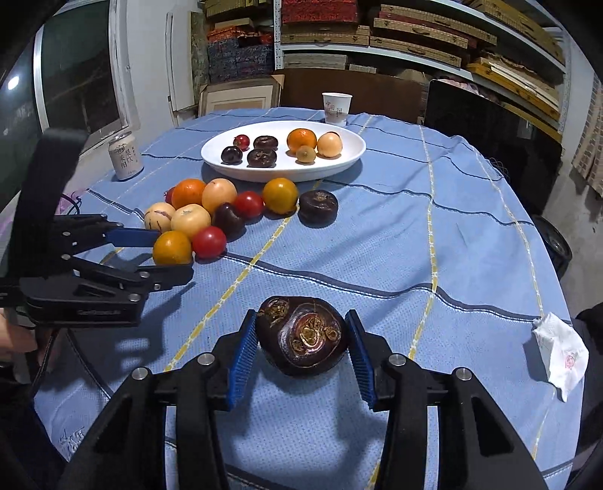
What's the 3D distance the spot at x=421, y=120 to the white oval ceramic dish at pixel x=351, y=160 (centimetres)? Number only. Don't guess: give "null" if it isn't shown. 117.8
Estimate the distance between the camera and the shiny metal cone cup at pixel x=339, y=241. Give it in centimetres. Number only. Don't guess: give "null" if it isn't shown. null
